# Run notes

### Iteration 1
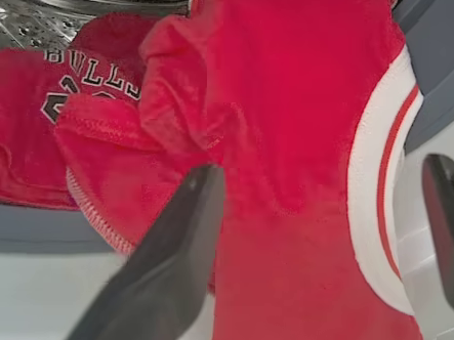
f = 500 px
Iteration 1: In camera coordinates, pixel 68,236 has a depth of 0.237 m.

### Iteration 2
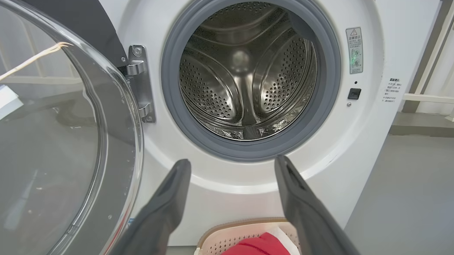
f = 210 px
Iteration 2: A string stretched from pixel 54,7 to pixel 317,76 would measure 0.428 m.
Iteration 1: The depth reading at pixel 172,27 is 0.227 m.
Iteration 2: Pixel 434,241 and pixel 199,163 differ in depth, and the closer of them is pixel 199,163.
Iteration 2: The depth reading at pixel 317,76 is 0.435 m.
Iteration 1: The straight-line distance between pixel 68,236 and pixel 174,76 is 0.081 m.
